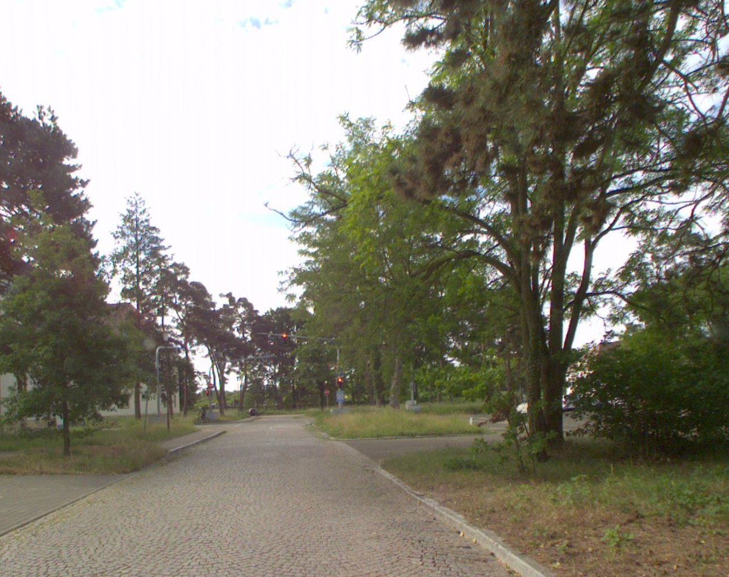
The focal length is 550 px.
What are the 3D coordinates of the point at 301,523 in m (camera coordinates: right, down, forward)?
(-0.81, 2.93, 6.65)

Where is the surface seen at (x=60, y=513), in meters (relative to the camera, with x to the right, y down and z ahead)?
(-4.88, 3.48, 7.74)

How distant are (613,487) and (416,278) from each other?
7.28 meters

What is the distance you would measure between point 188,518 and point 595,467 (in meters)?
7.36

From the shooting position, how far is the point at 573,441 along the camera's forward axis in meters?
12.6

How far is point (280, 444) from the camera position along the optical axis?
1993 centimetres

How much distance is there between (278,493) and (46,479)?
7.01m

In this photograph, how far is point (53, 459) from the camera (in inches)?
561

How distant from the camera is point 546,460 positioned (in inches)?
442

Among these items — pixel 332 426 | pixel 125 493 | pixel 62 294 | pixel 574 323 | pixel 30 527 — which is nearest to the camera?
pixel 30 527

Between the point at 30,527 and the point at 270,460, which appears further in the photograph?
the point at 270,460

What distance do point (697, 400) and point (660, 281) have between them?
308 centimetres

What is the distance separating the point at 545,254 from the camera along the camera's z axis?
7.76m

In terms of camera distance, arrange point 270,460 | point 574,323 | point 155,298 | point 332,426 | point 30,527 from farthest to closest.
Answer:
point 155,298 > point 332,426 > point 270,460 > point 574,323 > point 30,527

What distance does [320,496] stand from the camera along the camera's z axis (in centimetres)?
863

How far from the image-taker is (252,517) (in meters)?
6.91

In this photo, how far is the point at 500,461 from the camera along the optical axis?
36.8 feet

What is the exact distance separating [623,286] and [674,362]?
3.06 meters

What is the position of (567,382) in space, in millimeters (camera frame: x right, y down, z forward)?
(4280, 2083, 12711)

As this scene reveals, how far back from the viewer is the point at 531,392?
11.6m

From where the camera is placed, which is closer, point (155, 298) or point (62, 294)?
point (62, 294)

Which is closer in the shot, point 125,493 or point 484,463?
point 125,493

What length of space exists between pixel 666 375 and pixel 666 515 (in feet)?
22.4
